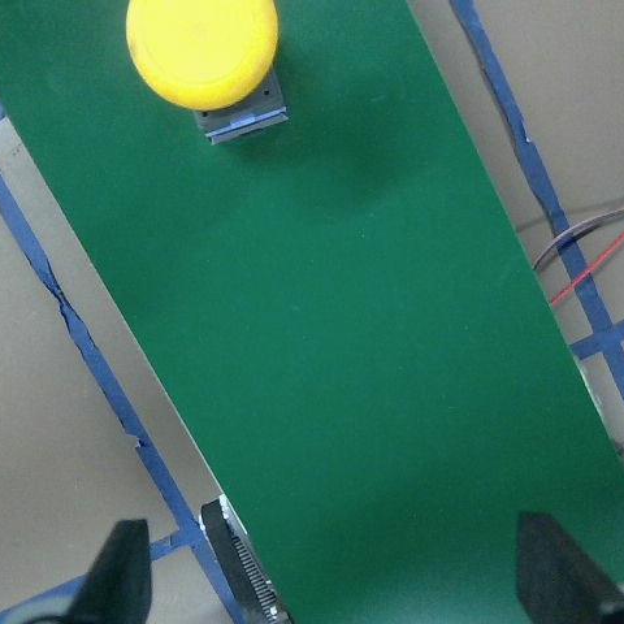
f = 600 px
From fingertips to the yellow button, what's the distance in cm? Answer in JSON.
Answer: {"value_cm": 12.9}
